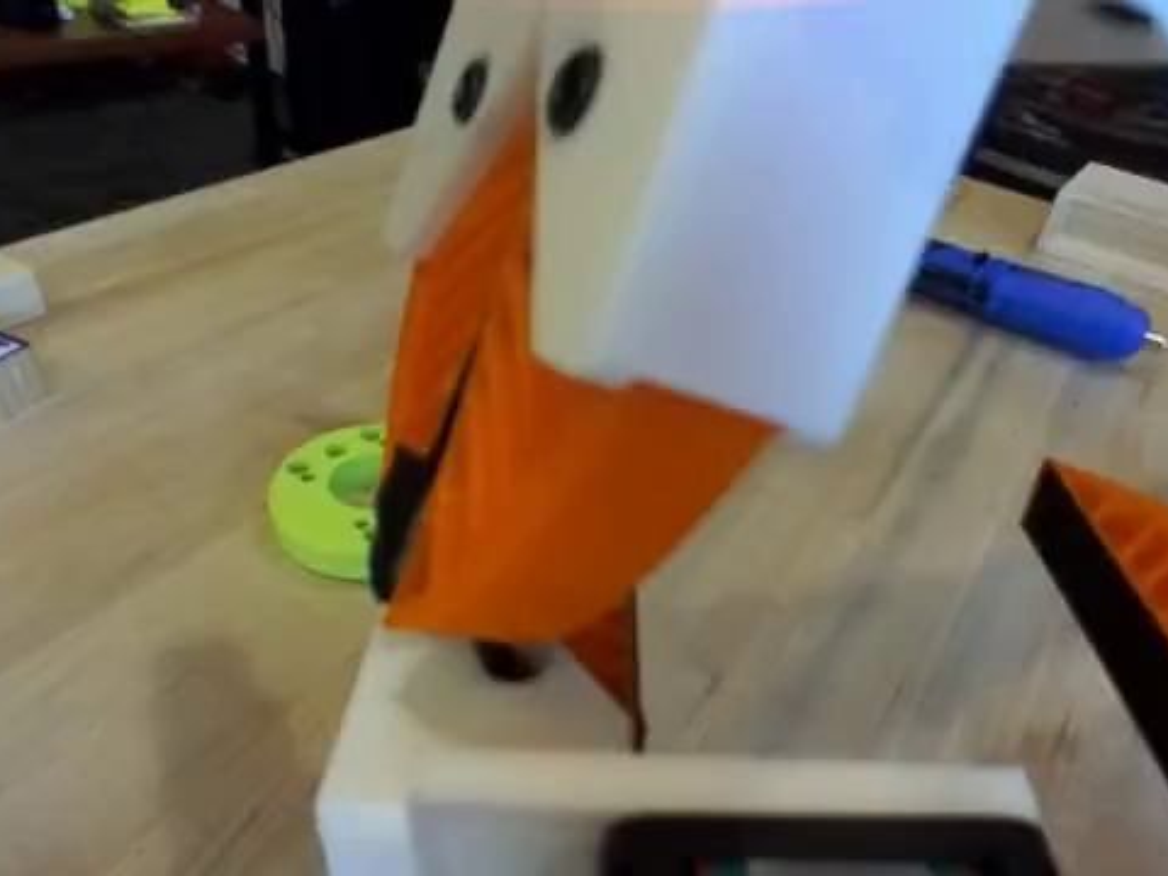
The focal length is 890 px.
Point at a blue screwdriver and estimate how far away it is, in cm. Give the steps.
Position in the image: (1062, 312)
Opposite edges: (1038, 339), (1061, 277)
Size in pixels = sqrt((1061 - 1038)**2 + (339 - 277)**2) = 66 px
Real size ~ 4.4 cm
Depth = focal length * real size / size in pixels = 890 * 4.4 / 66 = 59.3 cm
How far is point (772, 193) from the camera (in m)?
0.09
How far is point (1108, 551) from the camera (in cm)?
11.3
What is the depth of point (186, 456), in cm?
42.0
